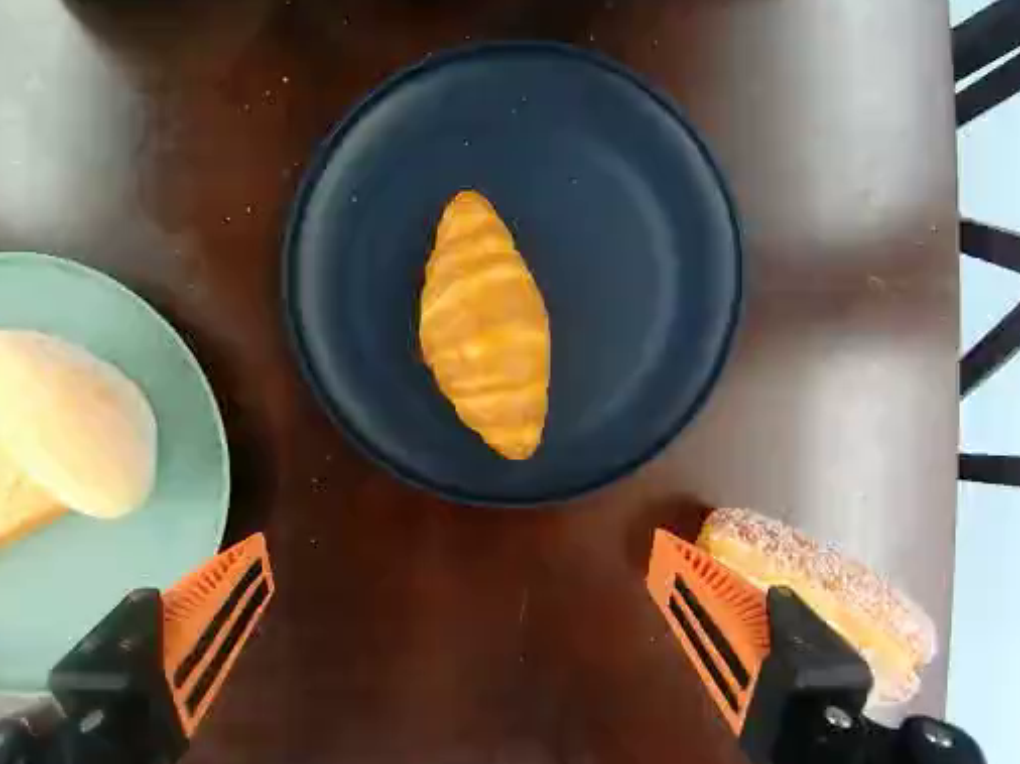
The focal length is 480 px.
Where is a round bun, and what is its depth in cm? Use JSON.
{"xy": [61, 408], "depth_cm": 23.3}
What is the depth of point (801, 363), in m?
0.285
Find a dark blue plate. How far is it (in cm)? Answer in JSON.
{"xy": [607, 186], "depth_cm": 27.9}
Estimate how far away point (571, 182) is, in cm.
27.9
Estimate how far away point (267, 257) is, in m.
0.287
